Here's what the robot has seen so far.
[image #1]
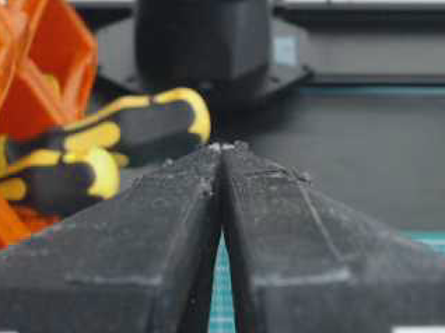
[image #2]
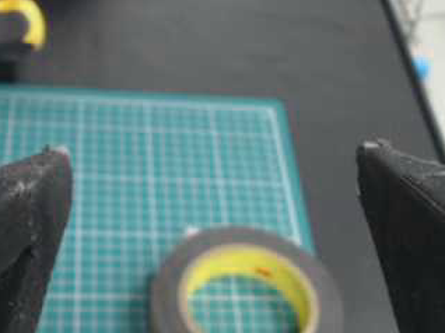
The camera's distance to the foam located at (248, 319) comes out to 56.3 centimeters.
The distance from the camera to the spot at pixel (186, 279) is 54.8 centimeters.
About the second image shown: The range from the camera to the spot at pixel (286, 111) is 70.4 centimeters.
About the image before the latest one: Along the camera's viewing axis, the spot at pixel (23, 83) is 42.0 centimeters out.
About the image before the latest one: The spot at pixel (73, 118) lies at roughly 46.6 centimeters from the camera.
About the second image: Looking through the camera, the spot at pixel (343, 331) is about 57.4 centimeters away.
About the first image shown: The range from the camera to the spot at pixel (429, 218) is 13.4 centimeters.
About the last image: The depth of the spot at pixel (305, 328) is 54.3 centimeters.
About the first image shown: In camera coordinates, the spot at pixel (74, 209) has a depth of 37.8 centimeters.
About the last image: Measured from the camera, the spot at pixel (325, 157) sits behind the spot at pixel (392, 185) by 53.4 centimeters.
